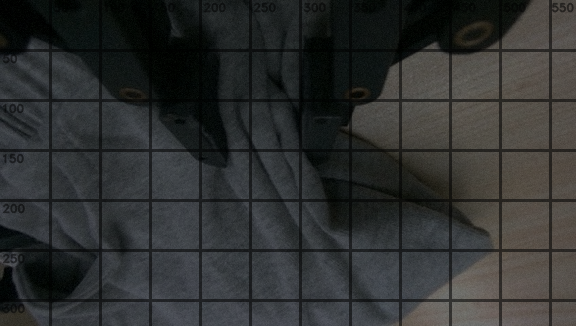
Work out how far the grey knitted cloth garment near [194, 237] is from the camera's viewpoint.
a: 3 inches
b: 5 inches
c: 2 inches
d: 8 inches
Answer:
b
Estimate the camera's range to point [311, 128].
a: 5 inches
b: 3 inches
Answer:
b
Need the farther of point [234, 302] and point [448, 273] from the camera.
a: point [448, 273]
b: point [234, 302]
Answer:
b
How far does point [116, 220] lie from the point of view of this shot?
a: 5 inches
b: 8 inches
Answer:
a
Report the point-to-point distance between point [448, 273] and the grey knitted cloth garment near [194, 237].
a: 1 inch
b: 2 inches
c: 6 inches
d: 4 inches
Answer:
d
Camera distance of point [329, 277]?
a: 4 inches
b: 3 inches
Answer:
a
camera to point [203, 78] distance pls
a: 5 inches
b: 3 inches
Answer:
b
